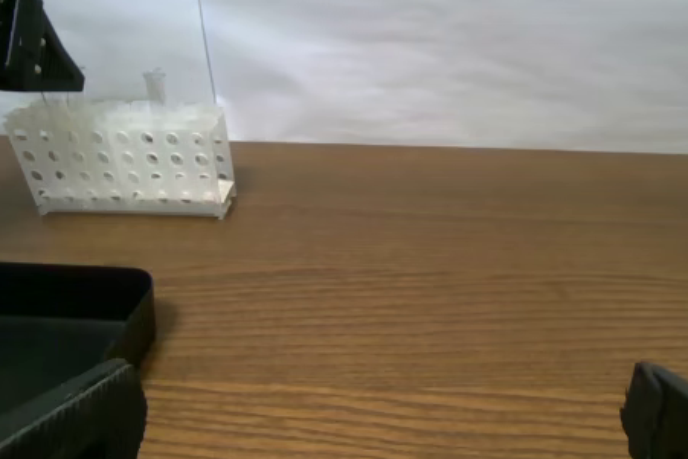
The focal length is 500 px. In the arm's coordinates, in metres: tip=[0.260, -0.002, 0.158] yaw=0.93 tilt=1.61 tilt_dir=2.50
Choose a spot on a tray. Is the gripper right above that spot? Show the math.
Tray: at (34, 279)
Spot straight below the gripper: below the image
Gap right in the image ≈ -0.242 m
Gap up in the image ≈ 0.181 m
Image right, in the arm's axes = (cos(yaw), sin(yaw)) = (cos(0.93), sin(0.93)) = (0.598, 0.802)
Image up, in the arm's axes = (-sin(yaw), cos(yaw)) = (-0.802, 0.598)
Move = gap right × image right + gap up × image up = -0.242 × (0.598, 0.802) + 0.181 × (-0.802, 0.598) = (-0.290, -0.086) m
Goal = tip + move = (0.260, -0.002) + (-0.290, -0.086) = (-0.030, -0.088) m
Distance to move = √((-0.290)² + (-0.086)²) = 0.302 m
Lined up (within 0.02 m)? 0.302 ≥ 0.02, so no
